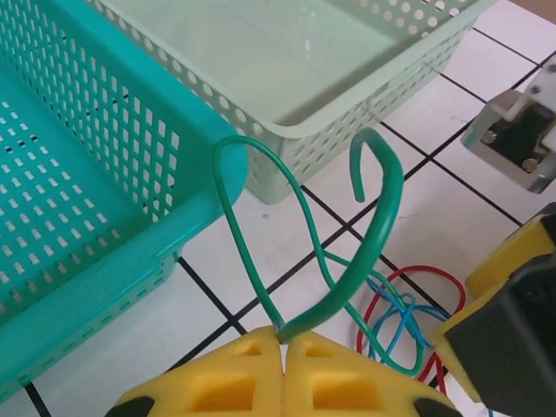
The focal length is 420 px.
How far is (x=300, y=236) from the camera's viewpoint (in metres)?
0.279

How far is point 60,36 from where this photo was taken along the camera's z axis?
0.788ft

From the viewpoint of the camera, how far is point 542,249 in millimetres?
221

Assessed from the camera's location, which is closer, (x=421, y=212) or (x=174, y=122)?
(x=174, y=122)

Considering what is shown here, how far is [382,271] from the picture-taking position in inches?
10.66

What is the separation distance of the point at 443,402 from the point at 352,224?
22.8 cm

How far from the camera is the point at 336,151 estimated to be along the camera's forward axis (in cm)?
30.9

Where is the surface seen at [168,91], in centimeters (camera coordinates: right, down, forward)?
(-5.1, -5.5, 19.5)

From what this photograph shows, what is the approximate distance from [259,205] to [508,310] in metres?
0.168

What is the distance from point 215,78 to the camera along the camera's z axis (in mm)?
357

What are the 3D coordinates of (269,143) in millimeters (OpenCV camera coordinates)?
(-4, -36, 233)

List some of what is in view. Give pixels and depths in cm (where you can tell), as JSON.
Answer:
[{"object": "green cable", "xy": [382, 227]}, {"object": "teal basket", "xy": [77, 98], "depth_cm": 26.1}]

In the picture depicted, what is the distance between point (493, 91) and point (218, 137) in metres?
0.317

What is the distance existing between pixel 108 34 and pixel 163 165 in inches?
2.86

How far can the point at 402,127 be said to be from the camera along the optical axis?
34.8cm

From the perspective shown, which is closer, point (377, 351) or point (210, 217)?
point (210, 217)

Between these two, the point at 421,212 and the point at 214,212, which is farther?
the point at 421,212

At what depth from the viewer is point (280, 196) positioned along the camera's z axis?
11.20 inches
